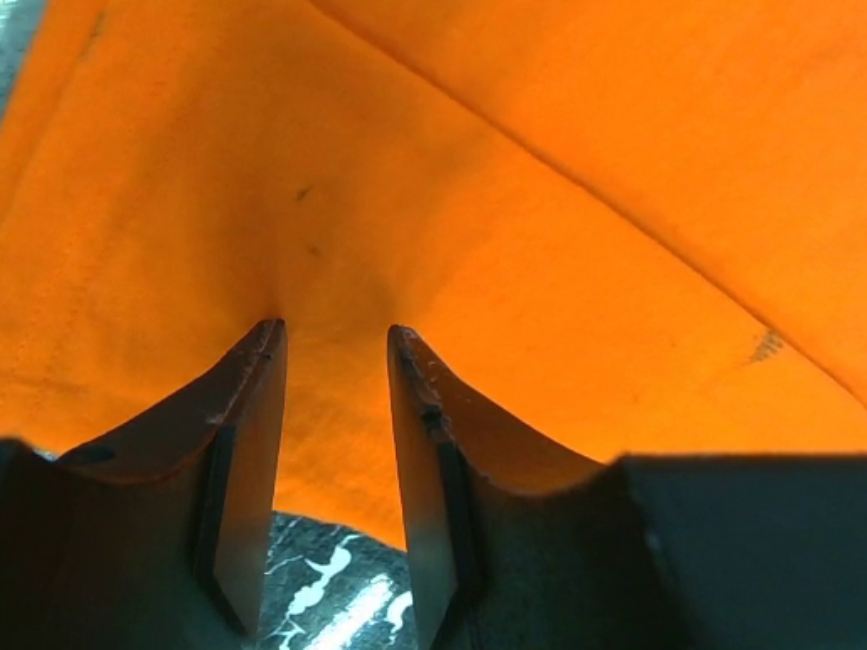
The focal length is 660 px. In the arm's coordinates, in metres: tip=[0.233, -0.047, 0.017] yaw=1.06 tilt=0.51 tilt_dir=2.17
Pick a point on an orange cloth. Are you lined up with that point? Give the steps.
Orange cloth: pixel (534, 110)
Going straight down, the gripper lands at: (329, 330)
Error right in the picture ~ 0.046 m
Error up in the picture ~ 0.051 m
Picture right, in the arm's axes = (cos(yaw), sin(yaw)) = (cos(1.06), sin(1.06)) = (0.489, 0.872)
Picture up, in the arm's axes = (-sin(yaw), cos(yaw)) = (-0.872, 0.489)
Move = error right * picture right + error up * picture up = 0.046 * (0.489, 0.872) + 0.051 * (-0.872, 0.489) = (-0.022, 0.065) m
Target = tip + move = (0.233, -0.047) + (-0.022, 0.065) = (0.211, 0.018) m
Length of the move = sqrt((-0.022)**2 + 0.065**2) = 0.069 m
Lined up (within 0.02 m)? 0.069 >= 0.02, so no
